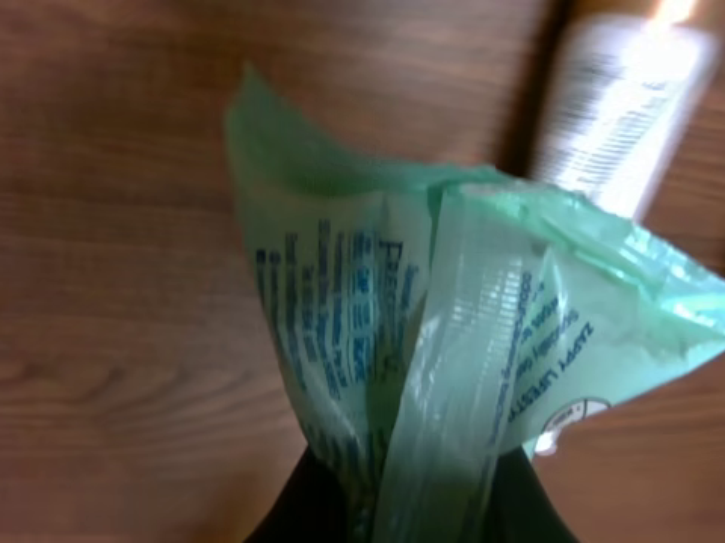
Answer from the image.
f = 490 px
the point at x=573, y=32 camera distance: 7.0 in
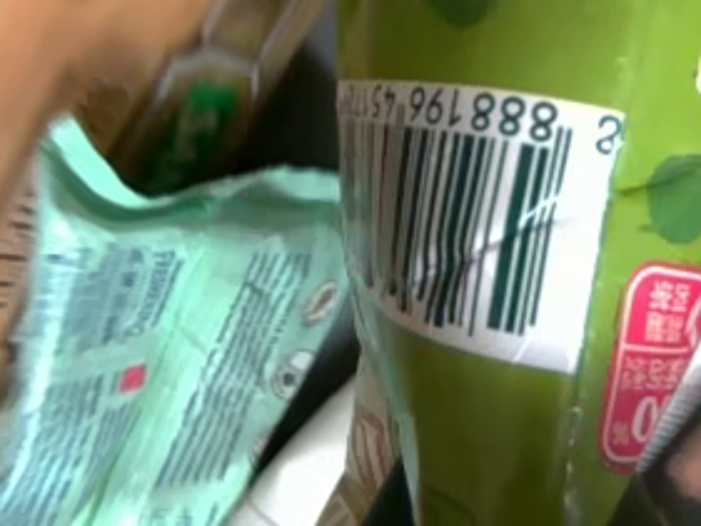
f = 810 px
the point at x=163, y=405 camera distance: 7.3 in
